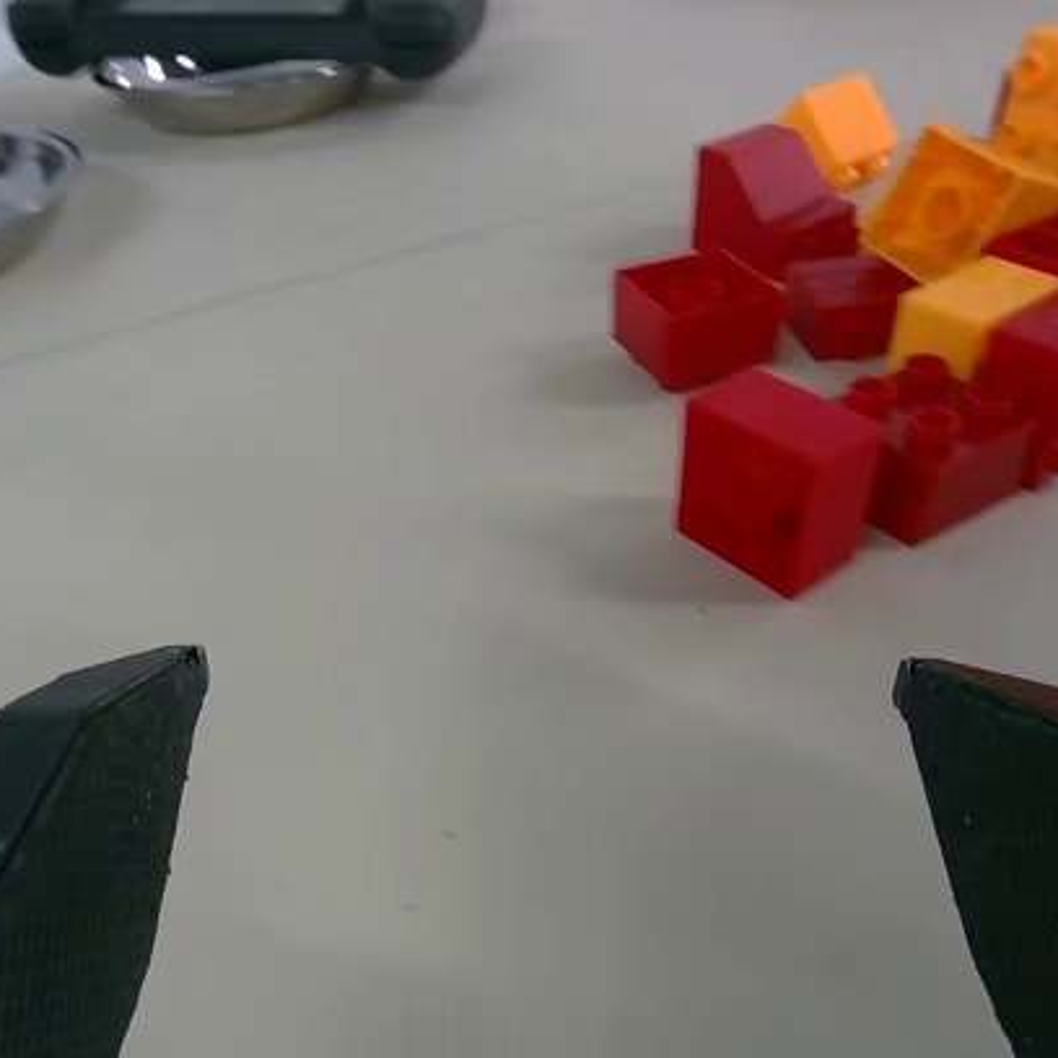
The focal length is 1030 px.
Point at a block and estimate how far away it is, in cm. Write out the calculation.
Pixel: (779, 460)
Edges: (684, 442), (861, 522)
Size in pixels = sqrt((861 - 684)^2 + (522 - 442)^2) = 194 px
Real size: about 3.7 cm
Distance = focal length * real size / size in pixels = 1030 * 3.7 / 194 = 19.6 cm
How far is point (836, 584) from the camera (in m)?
0.196
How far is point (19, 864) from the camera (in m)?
0.063
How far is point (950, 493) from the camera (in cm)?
19.9
